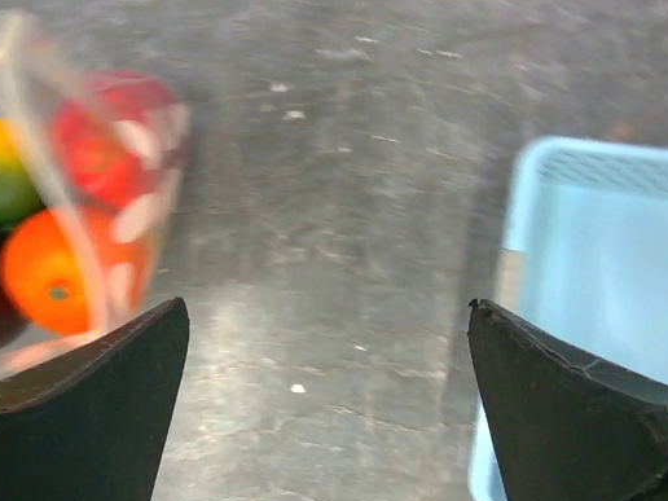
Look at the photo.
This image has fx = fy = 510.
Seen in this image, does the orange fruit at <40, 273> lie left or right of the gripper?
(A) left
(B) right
(A) left
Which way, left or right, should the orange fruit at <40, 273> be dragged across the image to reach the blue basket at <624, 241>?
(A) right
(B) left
(A) right
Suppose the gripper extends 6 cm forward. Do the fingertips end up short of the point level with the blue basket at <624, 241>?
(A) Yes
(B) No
(A) Yes
